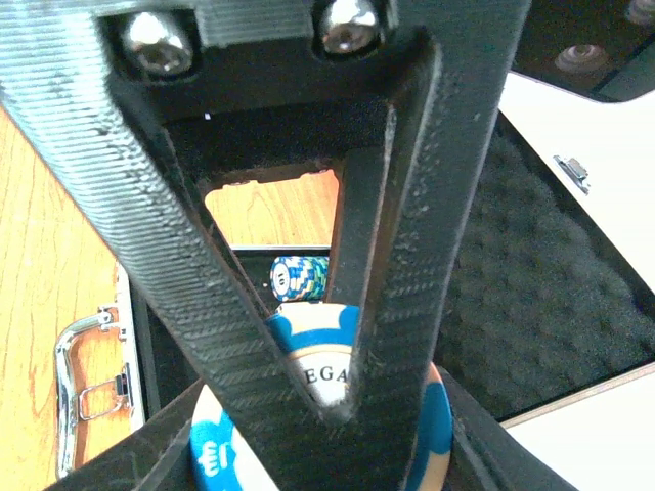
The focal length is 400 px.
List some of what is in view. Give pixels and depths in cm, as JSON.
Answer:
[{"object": "handle", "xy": [67, 394], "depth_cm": 24.4}, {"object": "single chip", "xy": [319, 381], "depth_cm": 5.9}]

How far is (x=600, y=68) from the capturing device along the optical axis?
90 millimetres

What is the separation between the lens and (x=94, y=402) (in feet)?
0.827

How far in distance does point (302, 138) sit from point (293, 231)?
0.356 meters

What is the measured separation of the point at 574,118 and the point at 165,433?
0.824 ft

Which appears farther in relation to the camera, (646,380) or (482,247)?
(482,247)

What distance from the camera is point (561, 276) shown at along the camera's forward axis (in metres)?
0.234

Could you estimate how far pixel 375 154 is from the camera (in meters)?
0.087

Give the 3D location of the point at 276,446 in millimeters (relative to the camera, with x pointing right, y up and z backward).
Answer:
(-7, -27, -52)

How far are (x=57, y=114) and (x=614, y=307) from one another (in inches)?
9.89

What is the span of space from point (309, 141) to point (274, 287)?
0.280 meters

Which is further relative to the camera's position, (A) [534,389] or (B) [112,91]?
(A) [534,389]

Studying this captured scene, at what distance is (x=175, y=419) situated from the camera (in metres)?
0.064

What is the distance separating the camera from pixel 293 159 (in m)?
0.086

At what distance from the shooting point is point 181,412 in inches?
2.61

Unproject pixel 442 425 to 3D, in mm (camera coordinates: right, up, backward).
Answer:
(20, -31, -68)

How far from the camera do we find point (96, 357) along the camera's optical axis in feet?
0.880

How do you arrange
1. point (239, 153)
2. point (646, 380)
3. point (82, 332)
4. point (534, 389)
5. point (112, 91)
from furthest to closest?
point (82, 332) → point (534, 389) → point (646, 380) → point (239, 153) → point (112, 91)
